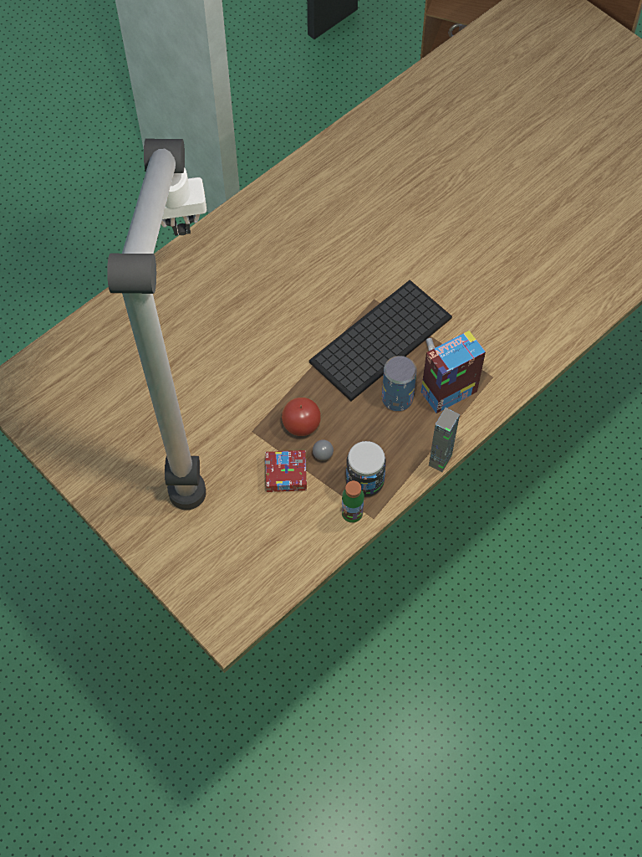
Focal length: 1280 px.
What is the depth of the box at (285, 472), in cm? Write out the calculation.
True span ~ 8.1 cm
Edge pixels: (285, 451), (286, 491)
Apparent span = sqrt((286 - 285)**2 + (491 - 451)**2) = 40 px
Distance = focal length * true span / apparent span = 1280 * 8.1 / 40 = 259.2 cm
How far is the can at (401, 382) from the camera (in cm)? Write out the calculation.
True span ~ 6.4 cm
Edge pixels: (383, 381), (415, 384)
Apparent span = sqrt((415 - 383)**2 + (384 - 381)**2) = 32 px
Distance = focal length * true span / apparent span = 1280 * 6.4 / 32 = 256.0 cm
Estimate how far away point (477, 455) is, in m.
3.535
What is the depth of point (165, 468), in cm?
244.8
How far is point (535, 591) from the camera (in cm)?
334.9
